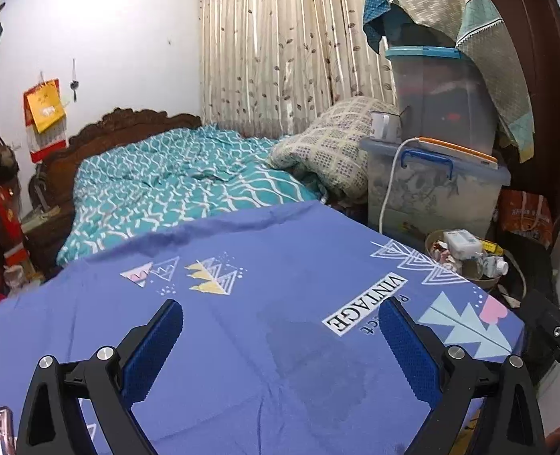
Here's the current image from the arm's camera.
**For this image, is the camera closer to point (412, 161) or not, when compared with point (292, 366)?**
no

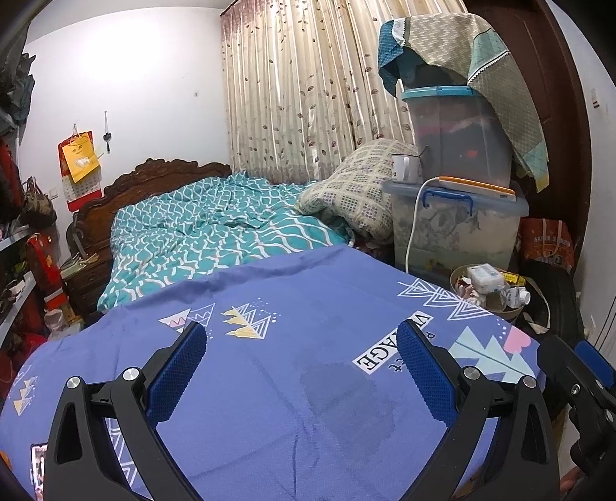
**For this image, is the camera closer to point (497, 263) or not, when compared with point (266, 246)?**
yes

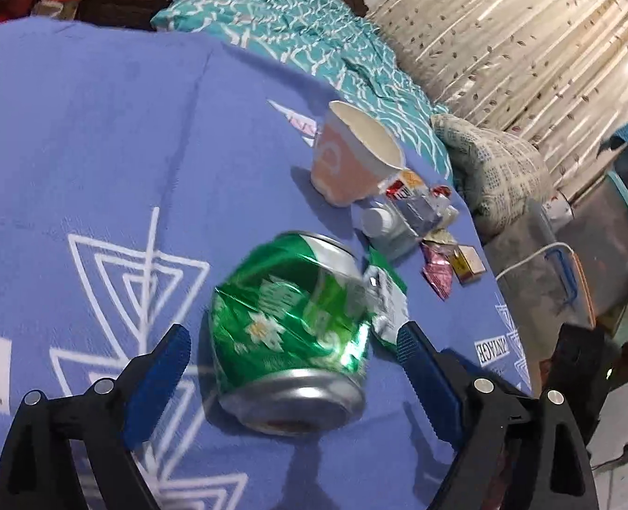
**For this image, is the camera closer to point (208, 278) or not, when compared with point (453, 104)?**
yes

